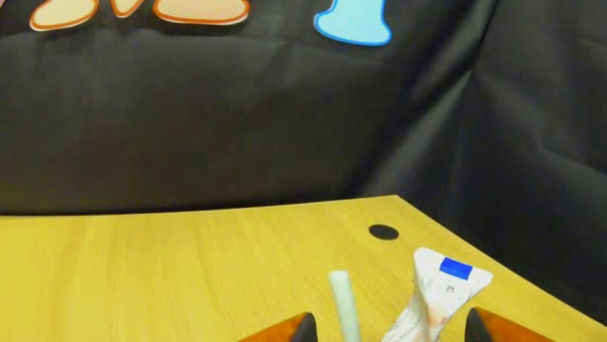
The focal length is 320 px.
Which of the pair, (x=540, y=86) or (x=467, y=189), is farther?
(x=467, y=189)

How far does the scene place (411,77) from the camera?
2.091ft

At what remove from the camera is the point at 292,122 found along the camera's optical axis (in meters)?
0.570

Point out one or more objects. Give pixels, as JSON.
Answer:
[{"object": "counter", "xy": [108, 294]}]

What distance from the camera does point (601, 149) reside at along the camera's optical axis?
47.6 cm

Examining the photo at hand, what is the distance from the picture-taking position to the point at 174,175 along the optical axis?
0.519 m

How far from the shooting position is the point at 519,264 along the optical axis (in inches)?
26.45

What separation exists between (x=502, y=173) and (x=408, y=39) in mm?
456

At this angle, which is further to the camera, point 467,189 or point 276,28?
point 467,189

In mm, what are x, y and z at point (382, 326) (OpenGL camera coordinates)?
(88, -225, -350)

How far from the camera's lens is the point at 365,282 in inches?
17.46

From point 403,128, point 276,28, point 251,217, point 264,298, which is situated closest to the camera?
point 264,298

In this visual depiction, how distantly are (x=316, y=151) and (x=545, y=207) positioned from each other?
22.67 inches

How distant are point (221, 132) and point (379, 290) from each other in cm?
37.8

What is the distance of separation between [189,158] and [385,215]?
0.437 meters

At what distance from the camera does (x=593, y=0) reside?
0.422 metres

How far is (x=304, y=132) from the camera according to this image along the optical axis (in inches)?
23.44

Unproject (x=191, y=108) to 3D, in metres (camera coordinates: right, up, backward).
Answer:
(-0.183, 0.108, -0.477)
